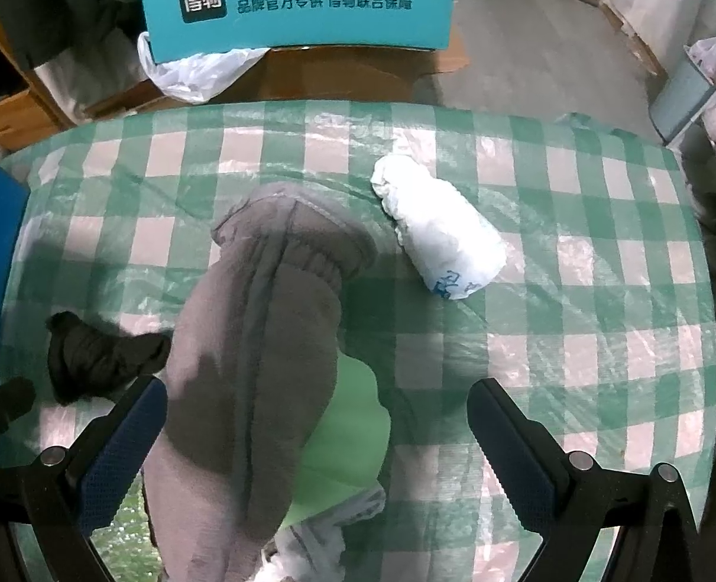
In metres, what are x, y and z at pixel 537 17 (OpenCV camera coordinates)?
(0.639, -0.897, 0.860)

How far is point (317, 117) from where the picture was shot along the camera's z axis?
22.8cm

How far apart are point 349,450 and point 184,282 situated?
5.64 inches

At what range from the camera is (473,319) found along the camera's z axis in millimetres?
220

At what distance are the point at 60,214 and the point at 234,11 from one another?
269 millimetres

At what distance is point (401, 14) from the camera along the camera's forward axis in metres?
0.305

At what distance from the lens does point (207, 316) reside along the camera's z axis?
0.149m

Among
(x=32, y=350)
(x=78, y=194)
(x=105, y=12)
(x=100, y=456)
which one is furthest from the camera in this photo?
(x=105, y=12)

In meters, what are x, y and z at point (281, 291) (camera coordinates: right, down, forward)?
(-0.030, 0.000, 0.143)

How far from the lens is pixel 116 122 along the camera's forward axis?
22.1cm

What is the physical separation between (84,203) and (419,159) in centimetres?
24.5

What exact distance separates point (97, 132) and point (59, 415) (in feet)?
0.725

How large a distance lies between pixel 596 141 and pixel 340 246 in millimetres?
244

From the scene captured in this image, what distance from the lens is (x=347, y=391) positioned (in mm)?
182

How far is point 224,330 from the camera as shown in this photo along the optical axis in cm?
14.2

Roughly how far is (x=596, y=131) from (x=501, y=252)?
169mm

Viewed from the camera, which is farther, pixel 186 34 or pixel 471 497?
pixel 186 34

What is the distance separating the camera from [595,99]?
763 mm

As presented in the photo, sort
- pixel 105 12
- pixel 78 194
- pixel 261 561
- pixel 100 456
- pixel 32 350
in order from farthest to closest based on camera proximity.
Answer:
pixel 105 12, pixel 78 194, pixel 32 350, pixel 261 561, pixel 100 456

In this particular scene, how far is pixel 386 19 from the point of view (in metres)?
0.310

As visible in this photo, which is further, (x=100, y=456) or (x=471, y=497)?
(x=471, y=497)

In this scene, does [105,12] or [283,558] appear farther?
[105,12]

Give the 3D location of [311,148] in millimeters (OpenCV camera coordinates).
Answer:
(-29, -95, 229)
